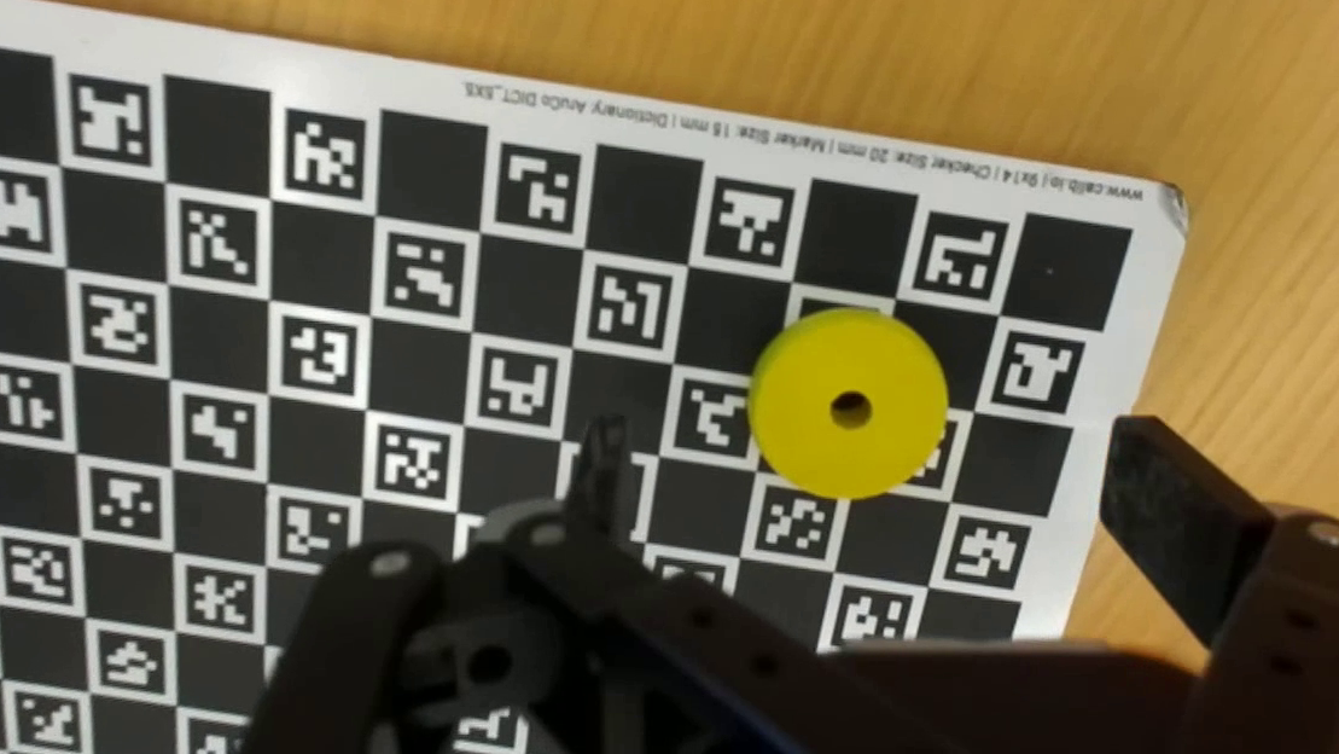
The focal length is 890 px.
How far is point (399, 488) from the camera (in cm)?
18.3
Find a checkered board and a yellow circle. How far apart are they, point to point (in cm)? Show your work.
Checkered board: at (318, 266), depth ~ 17.0 cm
Yellow circle: at (849, 389), depth ~ 16.2 cm
Difference in the image plane ~ 10.3 cm
Depth difference = 17.0 - 16.2 = 0.8 cm
Total distance = sqrt(difference in the image plane**2 + depth difference**2) = sqrt(10.3**2 + 0.8**2) = 10.3 cm
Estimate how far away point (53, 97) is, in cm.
16.2
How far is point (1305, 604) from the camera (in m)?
0.09
